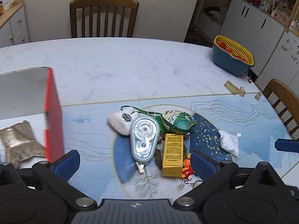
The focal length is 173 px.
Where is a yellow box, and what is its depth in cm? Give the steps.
Location: (173, 155)
Edge pixels: (162, 154), (183, 156)
Apparent span = sqrt((183 - 162)^2 + (156 - 154)^2) = 21 px
True span ≈ 3.2 cm
Depth = focal length * true span / apparent span = 173 * 3.2 / 21 = 26.4 cm
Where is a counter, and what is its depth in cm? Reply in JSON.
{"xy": [114, 68], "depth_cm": 44.8}
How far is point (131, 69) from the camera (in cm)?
45.3
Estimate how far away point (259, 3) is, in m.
1.653
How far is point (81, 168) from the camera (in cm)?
26.0
